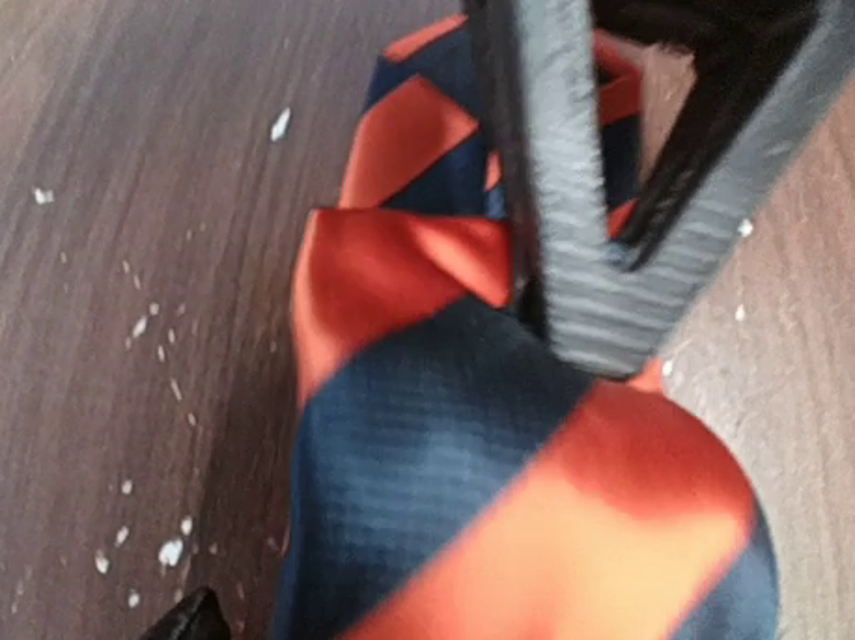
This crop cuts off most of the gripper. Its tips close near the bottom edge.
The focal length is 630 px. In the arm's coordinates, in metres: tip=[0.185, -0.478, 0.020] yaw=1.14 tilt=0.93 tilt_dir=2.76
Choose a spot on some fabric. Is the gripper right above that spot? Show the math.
Fabric: pixel (532, 547)
Going straight down, the gripper lands at: (416, 626)
Offset right in the image ≈ 0.014 m
Offset up in the image ≈ 0.008 m
Image right, in the arm's axes = (cos(yaw), sin(yaw)) = (cos(1.14), sin(1.14)) = (0.418, 0.909)
Image up, in the arm's axes = (-sin(yaw), cos(yaw)) = (-0.909, 0.418)
Move = offset right × image right + offset up × image up = 0.014 × (0.418, 0.909) + 0.008 × (-0.909, 0.418) = (-0.001, 0.016) m
Target = tip + move = (0.185, -0.478) + (-0.001, 0.016) = (0.184, -0.462) m
Distance to move = √((-0.001)² + 0.016²) = 0.016 m
Lined up (within 0.02 m)? 0.016 < 0.02, so yes
